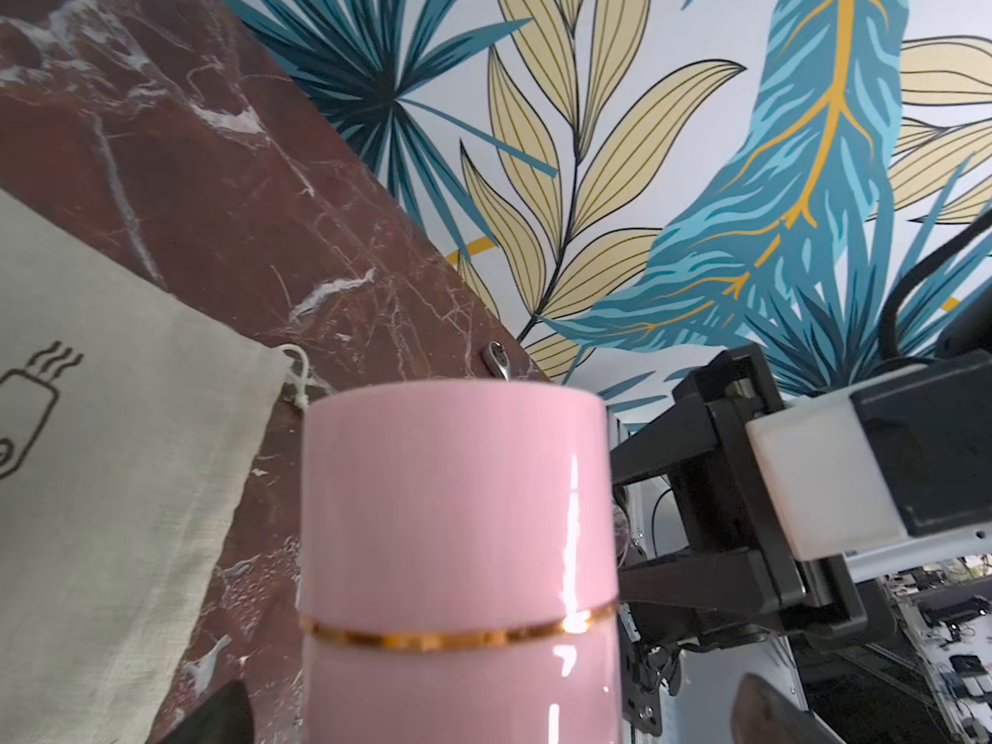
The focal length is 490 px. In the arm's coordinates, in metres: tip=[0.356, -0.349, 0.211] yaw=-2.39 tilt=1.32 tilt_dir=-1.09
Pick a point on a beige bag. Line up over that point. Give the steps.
Beige bag: pixel (34, 416)
Going straight down, the gripper lands at: (493, 696)
Offset right in the picture ≈ -0.105 m
Offset up in the picture ≈ 0.121 m
Picture right, in the arm's axes = (cos(yaw), sin(yaw)) = (cos(-2.39), sin(-2.39)) = (-0.731, -0.683)
Picture up, in the arm's axes = (-sin(yaw), cos(yaw)) = (0.683, -0.731)
Move = offset right × picture right + offset up × picture up = -0.105 × (-0.731, -0.683) + 0.121 × (0.683, -0.731) = (0.159, -0.017) m
Goal = tip + move = (0.356, -0.349) + (0.159, -0.017) = (0.515, -0.366) m
Distance to move = √(0.159² + (-0.017)²) = 0.160 m
Lined up before the move (within 0.02 m)? 0.160 ≥ 0.02, so no
